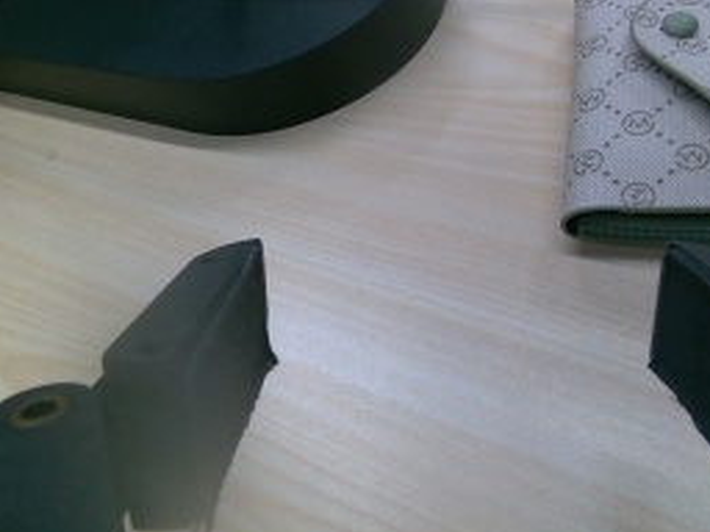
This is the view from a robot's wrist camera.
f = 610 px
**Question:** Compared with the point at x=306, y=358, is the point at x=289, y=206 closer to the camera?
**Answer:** nope

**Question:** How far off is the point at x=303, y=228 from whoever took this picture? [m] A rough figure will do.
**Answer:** 0.21 meters

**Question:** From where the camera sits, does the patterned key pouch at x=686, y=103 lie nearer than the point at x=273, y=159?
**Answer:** yep

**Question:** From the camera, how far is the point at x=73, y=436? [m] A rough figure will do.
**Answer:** 0.06 meters

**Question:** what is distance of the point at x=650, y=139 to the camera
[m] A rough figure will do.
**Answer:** 0.16 meters

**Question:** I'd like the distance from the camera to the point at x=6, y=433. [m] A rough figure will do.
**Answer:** 0.06 meters

